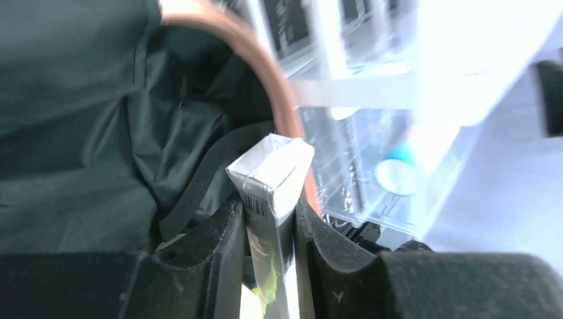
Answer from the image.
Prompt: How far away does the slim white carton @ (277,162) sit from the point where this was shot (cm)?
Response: ~12.3cm

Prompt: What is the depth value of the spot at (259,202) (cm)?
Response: ~12.1cm

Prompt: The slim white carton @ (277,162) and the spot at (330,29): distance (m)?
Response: ~0.122m

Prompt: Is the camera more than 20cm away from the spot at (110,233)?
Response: yes

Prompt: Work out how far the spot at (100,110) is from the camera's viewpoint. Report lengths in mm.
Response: ~202mm

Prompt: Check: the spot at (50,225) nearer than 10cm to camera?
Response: no

